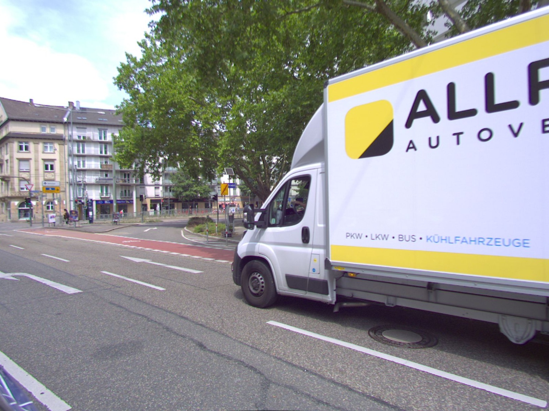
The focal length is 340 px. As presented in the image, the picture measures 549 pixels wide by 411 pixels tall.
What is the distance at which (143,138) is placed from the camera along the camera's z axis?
29690 millimetres

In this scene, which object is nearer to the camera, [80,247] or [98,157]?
[80,247]

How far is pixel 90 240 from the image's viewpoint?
1856 centimetres

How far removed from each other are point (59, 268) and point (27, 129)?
227ft

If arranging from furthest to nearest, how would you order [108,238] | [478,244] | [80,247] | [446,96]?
[108,238], [80,247], [446,96], [478,244]

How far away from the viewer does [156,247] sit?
567 inches

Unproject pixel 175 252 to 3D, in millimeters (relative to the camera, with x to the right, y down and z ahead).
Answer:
(-3631, 1690, 12486)

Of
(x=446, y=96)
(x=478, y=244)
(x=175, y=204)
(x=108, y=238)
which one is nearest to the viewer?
(x=478, y=244)

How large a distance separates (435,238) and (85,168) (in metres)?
75.0

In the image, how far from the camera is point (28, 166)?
6317 centimetres

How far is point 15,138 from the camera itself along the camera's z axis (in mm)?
61991

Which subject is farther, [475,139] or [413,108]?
[413,108]

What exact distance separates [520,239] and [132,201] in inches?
2941

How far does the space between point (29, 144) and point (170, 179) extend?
88.0 feet

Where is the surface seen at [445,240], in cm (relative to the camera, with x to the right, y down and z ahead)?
(160, 32, 324)

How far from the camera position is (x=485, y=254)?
3.03 m

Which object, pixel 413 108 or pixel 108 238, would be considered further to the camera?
pixel 108 238

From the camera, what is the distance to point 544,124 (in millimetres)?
2768

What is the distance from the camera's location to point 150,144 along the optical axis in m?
28.7

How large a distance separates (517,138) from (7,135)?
8063 cm

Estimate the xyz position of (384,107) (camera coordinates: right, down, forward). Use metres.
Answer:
(1.19, -1.03, 3.70)

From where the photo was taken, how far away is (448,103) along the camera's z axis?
3.26m

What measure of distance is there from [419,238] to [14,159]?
77108 millimetres
